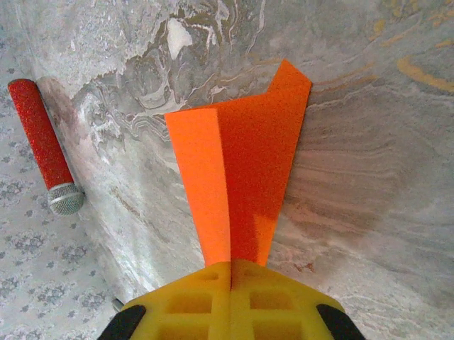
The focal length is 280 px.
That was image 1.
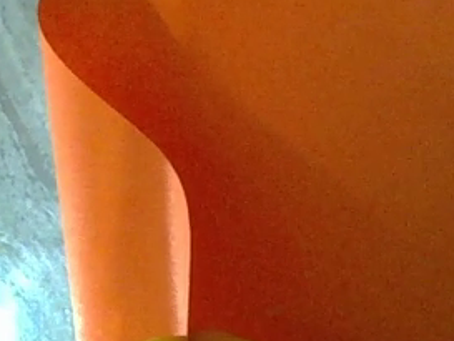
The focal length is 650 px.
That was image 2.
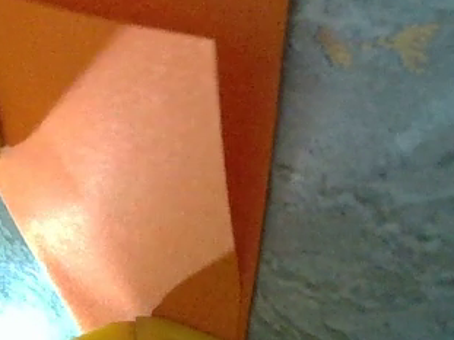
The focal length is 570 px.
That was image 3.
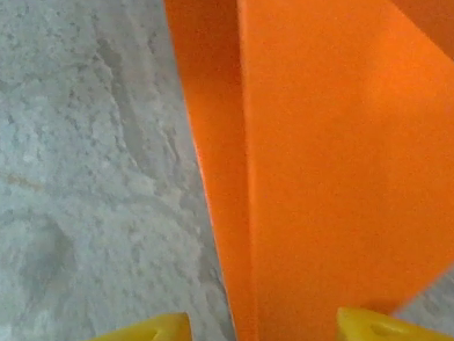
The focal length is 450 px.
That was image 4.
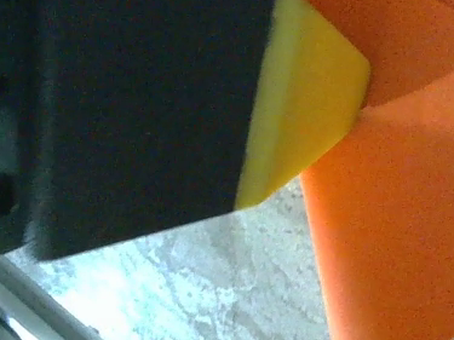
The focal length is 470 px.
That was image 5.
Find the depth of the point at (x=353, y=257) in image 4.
10.2 centimetres
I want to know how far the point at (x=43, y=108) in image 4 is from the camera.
13.8 centimetres
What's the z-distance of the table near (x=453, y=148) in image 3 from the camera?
5.9 centimetres
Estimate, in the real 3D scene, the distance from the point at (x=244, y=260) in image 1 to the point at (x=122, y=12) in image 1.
16.9 centimetres
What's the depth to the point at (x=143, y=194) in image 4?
13.3 centimetres
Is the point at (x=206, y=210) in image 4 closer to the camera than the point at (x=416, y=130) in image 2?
No
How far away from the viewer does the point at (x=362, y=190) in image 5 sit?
10.5 centimetres
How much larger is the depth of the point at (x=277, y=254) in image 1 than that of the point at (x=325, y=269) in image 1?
2.0 centimetres
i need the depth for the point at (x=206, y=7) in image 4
14.4 centimetres
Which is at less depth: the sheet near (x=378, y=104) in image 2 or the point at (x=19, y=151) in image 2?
The sheet near (x=378, y=104) in image 2
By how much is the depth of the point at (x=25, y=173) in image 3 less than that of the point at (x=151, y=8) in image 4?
5.2 centimetres
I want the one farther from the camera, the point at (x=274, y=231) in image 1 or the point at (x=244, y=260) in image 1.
The point at (x=274, y=231) in image 1
